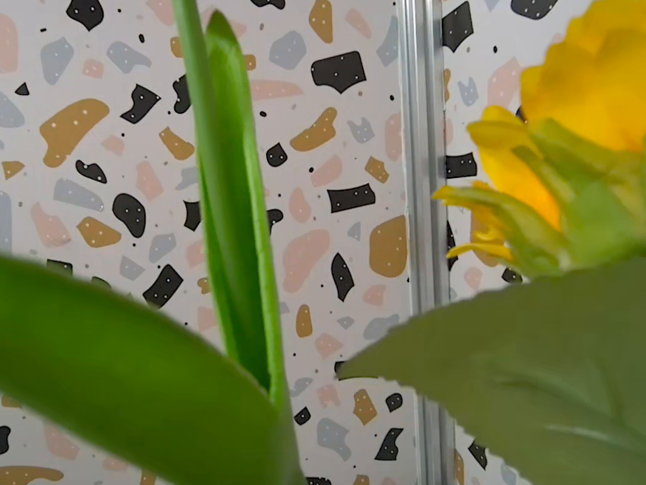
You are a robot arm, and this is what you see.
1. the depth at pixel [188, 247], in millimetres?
about 488 millimetres
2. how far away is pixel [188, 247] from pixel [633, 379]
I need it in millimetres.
about 447 millimetres
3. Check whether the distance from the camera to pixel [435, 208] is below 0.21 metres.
no
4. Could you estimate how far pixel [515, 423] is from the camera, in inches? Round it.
about 4 inches
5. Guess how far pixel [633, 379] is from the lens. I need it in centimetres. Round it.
about 9 centimetres
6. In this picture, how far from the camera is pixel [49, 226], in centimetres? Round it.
about 44 centimetres
